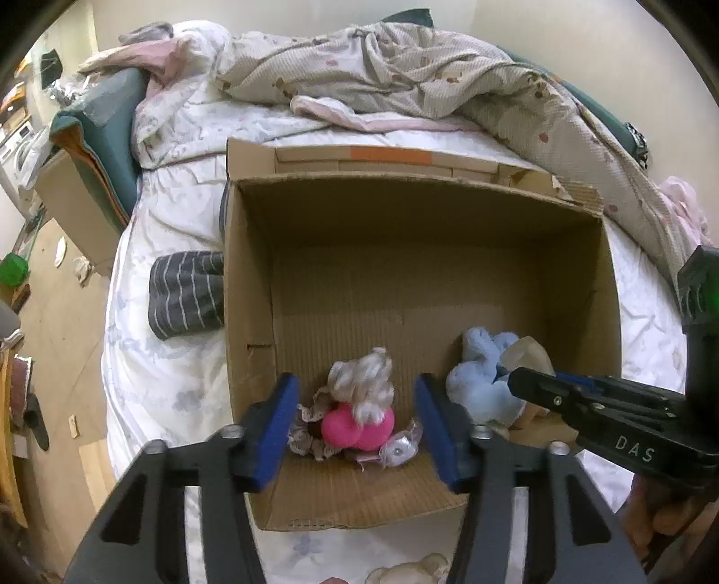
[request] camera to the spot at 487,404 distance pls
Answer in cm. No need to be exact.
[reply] 17
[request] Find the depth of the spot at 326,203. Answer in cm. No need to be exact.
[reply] 15
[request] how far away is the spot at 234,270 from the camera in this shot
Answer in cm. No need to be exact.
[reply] 12
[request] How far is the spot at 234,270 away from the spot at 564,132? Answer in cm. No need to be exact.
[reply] 67
